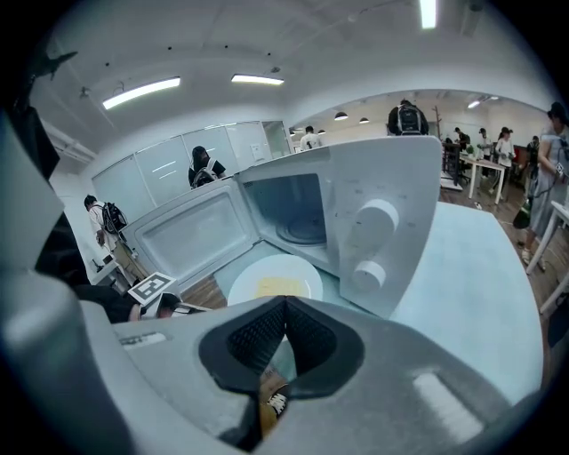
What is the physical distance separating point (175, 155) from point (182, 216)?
321.2 centimetres

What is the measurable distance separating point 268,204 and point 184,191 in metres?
3.094

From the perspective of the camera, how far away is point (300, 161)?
0.186m

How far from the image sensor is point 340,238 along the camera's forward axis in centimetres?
16.5

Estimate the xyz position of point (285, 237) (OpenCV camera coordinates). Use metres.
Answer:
(-0.002, 0.025, 0.374)

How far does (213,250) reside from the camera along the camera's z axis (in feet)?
1.271

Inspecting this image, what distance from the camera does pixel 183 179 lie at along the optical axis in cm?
243.1

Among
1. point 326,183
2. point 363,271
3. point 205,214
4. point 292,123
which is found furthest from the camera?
point 292,123

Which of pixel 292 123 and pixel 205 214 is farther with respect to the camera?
pixel 292 123

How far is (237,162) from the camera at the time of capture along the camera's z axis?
3.139 m

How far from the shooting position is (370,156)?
0.092m

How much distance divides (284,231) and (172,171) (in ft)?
10.778

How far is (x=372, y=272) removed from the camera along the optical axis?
0.129m

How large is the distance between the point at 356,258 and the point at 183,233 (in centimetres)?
40.7

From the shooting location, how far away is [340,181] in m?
0.126

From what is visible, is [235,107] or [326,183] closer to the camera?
[326,183]

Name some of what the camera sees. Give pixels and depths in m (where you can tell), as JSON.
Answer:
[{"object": "microwave", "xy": [374, 222], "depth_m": 0.104}, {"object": "plate", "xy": [274, 281]}]

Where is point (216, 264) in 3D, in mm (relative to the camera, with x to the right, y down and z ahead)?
(-225, 114, 395)
